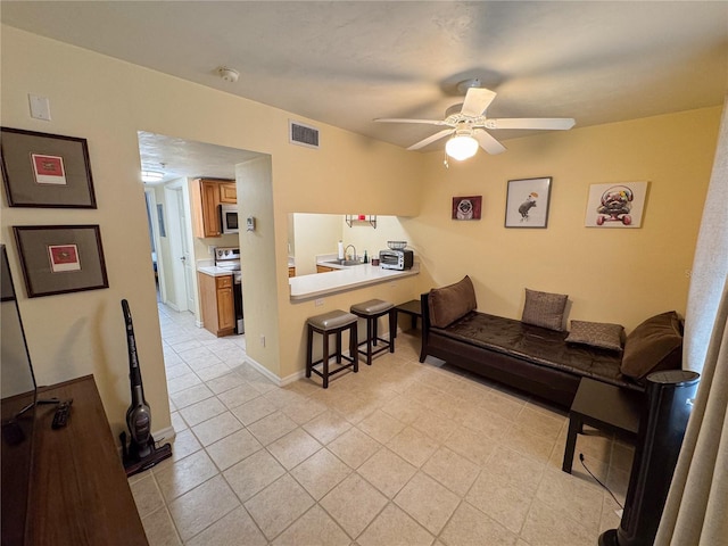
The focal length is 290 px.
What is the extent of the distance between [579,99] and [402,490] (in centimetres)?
306

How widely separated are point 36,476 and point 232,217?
3681 millimetres

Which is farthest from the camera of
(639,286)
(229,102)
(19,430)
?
(639,286)

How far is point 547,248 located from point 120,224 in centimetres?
382

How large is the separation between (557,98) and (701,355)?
1.92 metres

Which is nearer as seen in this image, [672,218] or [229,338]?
[672,218]

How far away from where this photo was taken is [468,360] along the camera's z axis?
2957 mm

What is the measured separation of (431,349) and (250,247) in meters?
2.24

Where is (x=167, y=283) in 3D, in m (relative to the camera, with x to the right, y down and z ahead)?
(-3.59, 0.20, 5.28)

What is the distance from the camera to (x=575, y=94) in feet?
7.02

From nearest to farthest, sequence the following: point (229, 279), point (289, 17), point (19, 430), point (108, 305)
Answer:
point (19, 430), point (289, 17), point (108, 305), point (229, 279)

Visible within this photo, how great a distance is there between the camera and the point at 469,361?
295 centimetres

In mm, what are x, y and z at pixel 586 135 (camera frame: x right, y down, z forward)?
(2182, -1345, 2830)

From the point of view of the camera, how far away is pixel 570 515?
1646 millimetres

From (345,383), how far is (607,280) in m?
2.83

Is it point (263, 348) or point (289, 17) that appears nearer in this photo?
point (289, 17)

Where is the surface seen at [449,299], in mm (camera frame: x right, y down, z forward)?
(966, 301, 3244)

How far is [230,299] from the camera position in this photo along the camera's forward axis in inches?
161

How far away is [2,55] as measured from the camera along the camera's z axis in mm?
1406

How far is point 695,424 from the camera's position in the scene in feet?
3.05

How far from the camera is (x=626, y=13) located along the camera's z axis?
129 cm

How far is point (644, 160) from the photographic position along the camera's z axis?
2.60m
